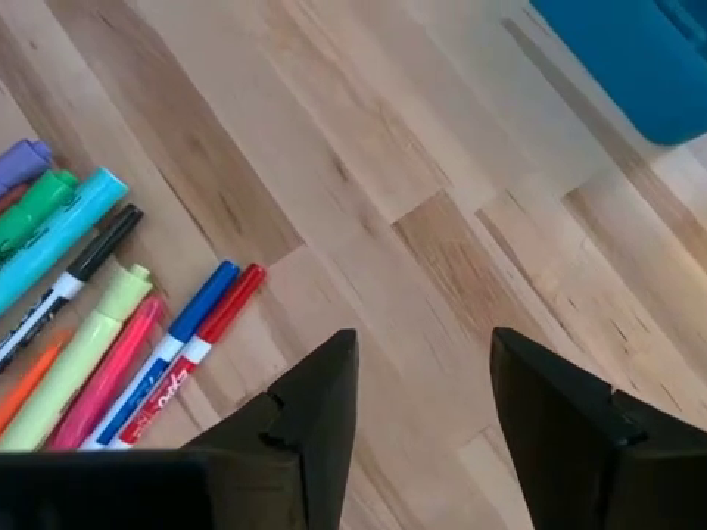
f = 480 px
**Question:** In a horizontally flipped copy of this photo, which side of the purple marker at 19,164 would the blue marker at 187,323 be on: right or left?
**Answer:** left

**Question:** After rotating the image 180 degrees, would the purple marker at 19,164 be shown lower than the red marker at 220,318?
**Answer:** yes

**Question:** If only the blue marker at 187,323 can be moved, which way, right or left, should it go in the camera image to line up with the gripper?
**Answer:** right

